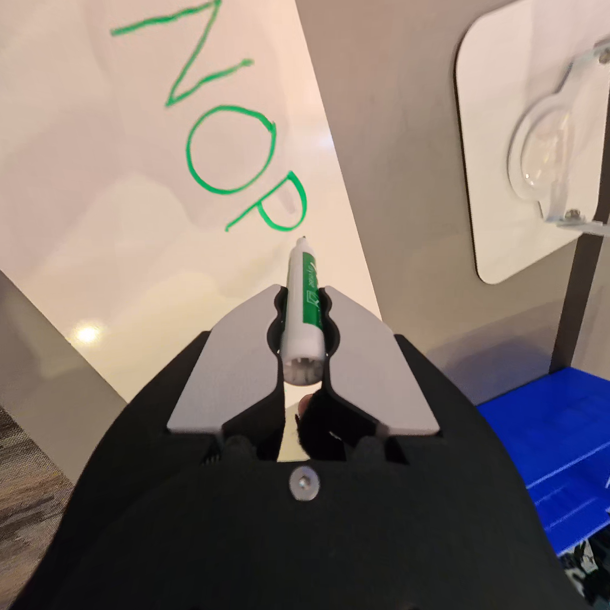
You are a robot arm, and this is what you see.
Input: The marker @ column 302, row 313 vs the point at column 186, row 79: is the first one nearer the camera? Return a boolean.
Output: True
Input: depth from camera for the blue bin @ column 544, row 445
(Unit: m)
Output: Around 0.277 metres
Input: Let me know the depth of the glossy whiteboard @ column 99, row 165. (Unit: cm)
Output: Around 15.3 centimetres
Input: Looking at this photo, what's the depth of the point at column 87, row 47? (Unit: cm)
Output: Around 13.6 centimetres
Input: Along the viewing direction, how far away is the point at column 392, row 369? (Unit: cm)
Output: Around 8.0 centimetres
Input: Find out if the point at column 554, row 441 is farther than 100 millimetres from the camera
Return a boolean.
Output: True
